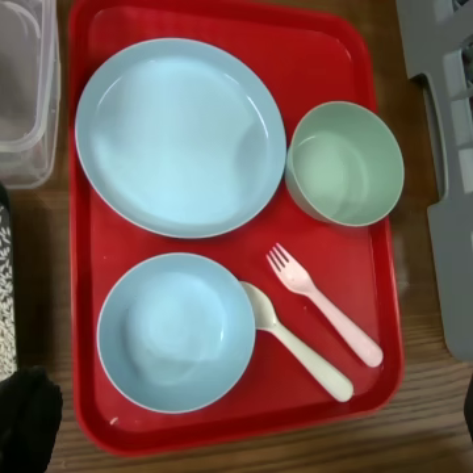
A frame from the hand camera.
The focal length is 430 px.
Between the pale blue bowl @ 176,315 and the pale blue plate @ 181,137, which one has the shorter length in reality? The pale blue bowl
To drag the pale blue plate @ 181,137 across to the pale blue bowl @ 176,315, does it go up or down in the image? Down
